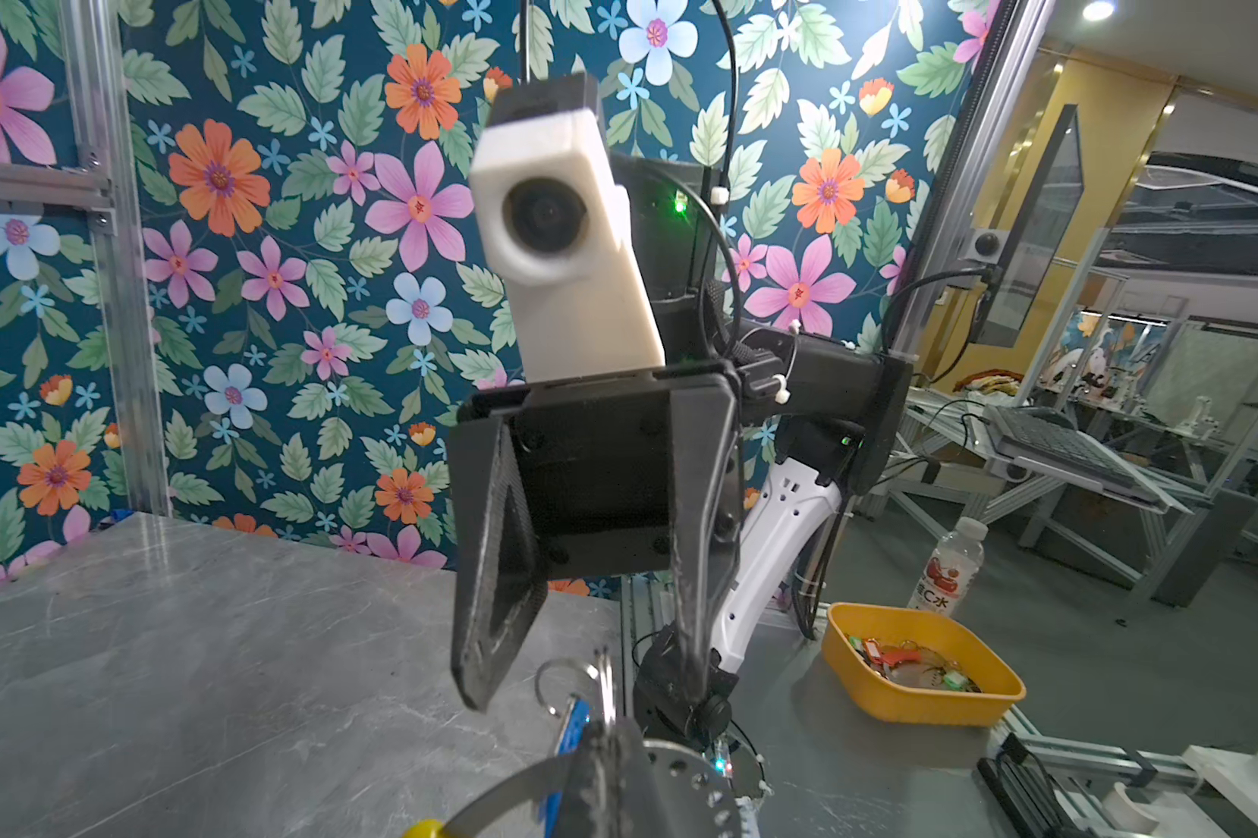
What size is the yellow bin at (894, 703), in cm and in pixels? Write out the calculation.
True span ≈ 25.5 cm
Opposite edges: (825, 657), (1019, 678)
Apparent span = √((1019 − 825)² + (678 − 657)²) = 195 px
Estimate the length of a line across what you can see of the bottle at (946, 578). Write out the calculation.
True span ≈ 15.4 cm
Opposite edges: (930, 610), (976, 520)
Apparent span = √((976 − 930)² + (610 − 520)²) = 101 px
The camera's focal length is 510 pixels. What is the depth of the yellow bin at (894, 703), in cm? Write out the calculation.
Distance from the camera = focal length × true span / apparent span = 510 × 25.5 / 195 = 66.7 cm
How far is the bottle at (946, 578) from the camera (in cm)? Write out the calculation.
Distance from the camera = focal length × true span / apparent span = 510 × 15.4 / 101 = 77.8 cm
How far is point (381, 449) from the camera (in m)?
0.761
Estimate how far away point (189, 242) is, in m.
0.665
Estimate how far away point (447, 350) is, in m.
0.712
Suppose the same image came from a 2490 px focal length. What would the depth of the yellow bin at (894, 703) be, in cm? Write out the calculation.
Distance from the camera = focal length × true span / apparent span = 2490 × 25.5 / 195 = 325.6 cm
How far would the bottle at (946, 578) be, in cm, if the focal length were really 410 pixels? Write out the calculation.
Distance from the camera = focal length × true span / apparent span = 410 × 15.4 / 101 = 62.5 cm
